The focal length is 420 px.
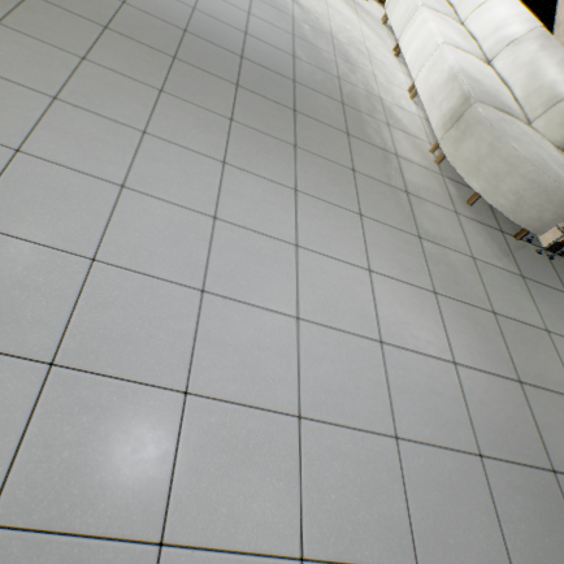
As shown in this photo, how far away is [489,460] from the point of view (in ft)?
7.03

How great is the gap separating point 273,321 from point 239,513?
84 cm

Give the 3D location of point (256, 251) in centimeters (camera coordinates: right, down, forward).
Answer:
(-14, -17, 224)

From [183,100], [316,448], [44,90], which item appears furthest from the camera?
[183,100]

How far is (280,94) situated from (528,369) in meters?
2.70

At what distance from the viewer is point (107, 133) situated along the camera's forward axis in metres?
2.24

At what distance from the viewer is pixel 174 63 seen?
2.96 metres

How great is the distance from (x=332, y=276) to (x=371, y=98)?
262 centimetres

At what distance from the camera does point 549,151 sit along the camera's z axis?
11.2 feet

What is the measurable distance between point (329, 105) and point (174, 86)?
147cm

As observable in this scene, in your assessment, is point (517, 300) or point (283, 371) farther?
point (517, 300)

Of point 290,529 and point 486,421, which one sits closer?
point 290,529

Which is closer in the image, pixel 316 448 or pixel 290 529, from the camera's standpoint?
pixel 290 529

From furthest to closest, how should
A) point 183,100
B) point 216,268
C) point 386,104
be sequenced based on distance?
point 386,104 → point 183,100 → point 216,268

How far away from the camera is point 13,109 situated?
204 centimetres

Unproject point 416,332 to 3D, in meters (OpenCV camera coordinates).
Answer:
(0.77, 0.28, 2.45)

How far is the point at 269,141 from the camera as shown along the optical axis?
9.59 feet

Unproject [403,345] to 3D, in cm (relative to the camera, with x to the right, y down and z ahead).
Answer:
(66, 34, 234)

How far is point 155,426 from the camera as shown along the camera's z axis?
1.51m

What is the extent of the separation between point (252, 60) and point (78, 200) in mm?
2350

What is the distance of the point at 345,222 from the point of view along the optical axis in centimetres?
276

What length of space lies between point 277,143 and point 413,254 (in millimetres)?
1230

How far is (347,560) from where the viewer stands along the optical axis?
1.56 meters
